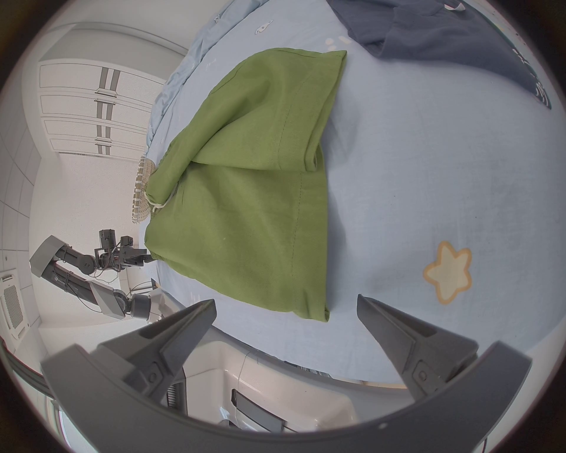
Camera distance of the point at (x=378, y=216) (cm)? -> ~9.0 cm
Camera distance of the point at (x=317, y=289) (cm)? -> ~10.1 cm
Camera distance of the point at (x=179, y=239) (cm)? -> ~20.1 cm
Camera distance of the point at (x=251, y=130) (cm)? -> ~12.3 cm
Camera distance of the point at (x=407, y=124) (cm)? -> ~7.4 cm
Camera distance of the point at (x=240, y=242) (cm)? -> ~13.8 cm
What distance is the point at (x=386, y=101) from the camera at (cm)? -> ~8.0 cm
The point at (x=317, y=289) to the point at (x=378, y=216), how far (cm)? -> ~6.4 cm
